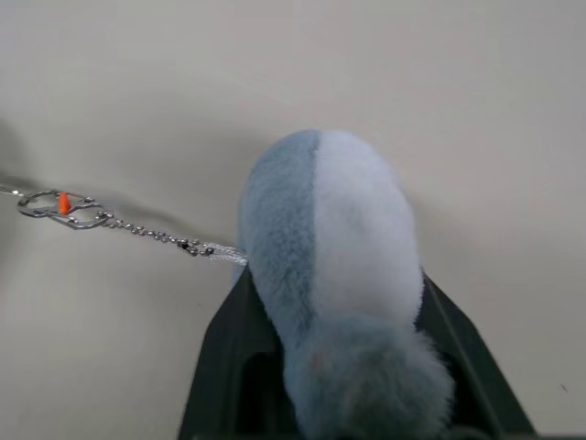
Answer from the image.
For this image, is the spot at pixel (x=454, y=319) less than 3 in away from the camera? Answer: Yes.
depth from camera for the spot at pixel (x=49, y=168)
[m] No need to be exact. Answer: 0.13
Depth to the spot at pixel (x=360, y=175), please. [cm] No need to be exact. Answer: 7
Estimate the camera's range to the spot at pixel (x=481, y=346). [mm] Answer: 63
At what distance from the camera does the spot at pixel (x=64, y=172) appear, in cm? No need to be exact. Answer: 13
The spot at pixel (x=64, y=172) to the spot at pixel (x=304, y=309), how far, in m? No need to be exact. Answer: 0.11
